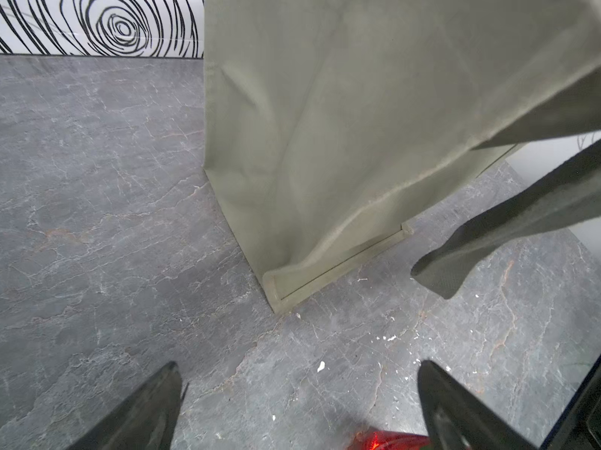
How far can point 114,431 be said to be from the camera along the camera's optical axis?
6.2cm

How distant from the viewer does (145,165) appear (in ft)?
1.07

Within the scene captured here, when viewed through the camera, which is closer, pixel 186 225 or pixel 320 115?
pixel 320 115

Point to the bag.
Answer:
(331, 135)

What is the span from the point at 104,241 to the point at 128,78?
0.875ft

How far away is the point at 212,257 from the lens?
0.29m

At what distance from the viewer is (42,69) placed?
0.35 metres

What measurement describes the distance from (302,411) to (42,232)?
0.31 meters

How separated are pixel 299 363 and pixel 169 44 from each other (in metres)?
0.54

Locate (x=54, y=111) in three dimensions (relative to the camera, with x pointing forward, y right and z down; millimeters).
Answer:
(326, -320, -139)

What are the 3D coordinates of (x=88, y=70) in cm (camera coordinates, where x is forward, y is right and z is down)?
(37.6, -31.6, -21.7)

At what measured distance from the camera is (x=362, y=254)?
349 mm

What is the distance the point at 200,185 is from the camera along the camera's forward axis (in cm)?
33.4

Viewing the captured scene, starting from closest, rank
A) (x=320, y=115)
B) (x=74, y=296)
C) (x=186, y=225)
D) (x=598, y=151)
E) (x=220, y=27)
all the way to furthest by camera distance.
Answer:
1. (x=598, y=151)
2. (x=320, y=115)
3. (x=220, y=27)
4. (x=74, y=296)
5. (x=186, y=225)

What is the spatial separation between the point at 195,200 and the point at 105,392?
0.654 feet

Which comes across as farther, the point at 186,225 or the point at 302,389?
the point at 186,225

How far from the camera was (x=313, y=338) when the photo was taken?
0.28 metres

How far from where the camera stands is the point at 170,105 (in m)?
0.39
